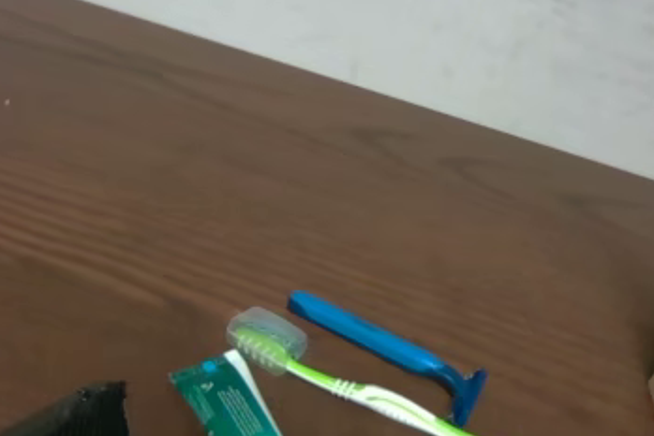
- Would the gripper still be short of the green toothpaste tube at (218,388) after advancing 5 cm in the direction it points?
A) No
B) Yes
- B
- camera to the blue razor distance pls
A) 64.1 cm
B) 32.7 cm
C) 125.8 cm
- B
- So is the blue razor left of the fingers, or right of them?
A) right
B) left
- B
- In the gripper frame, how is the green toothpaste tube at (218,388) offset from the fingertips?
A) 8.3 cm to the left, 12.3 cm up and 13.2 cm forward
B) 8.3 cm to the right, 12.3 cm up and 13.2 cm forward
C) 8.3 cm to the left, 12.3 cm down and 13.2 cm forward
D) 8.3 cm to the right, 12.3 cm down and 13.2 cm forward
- C
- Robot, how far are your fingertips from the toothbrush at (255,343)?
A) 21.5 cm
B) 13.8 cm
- A
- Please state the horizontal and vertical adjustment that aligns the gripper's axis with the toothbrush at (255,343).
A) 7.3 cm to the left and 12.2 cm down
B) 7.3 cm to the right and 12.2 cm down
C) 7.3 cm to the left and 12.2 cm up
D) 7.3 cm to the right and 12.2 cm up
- A
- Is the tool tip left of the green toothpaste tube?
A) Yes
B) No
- B
